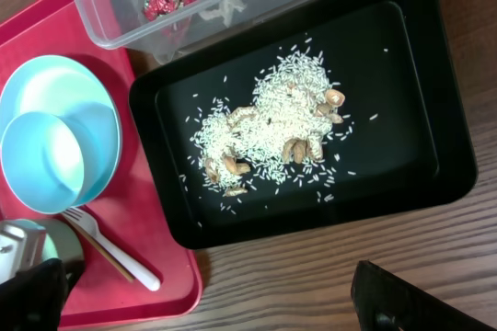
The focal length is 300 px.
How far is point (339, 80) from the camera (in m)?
0.28
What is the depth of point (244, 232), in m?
0.31
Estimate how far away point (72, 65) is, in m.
0.35
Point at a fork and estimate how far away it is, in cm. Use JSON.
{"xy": [75, 215], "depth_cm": 39.2}
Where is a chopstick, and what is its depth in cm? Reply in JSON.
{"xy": [87, 237], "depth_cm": 39.4}
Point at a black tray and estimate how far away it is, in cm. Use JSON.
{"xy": [407, 152], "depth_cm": 27.0}
